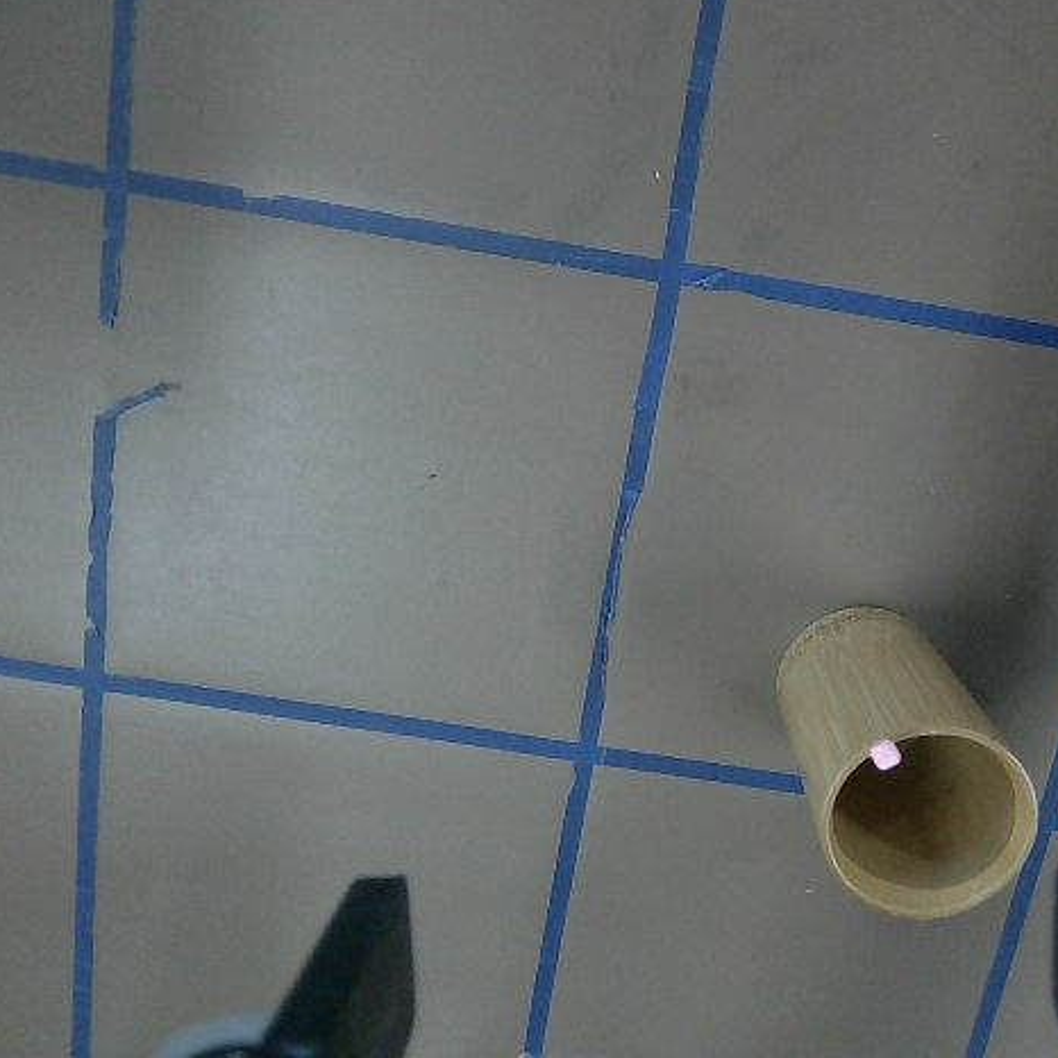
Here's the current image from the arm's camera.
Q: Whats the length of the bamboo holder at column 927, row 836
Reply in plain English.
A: Measured end to end, the bamboo holder at column 927, row 836 is approximately 6in.
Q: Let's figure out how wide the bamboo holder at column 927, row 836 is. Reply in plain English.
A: The width of the bamboo holder at column 927, row 836 is 3in.
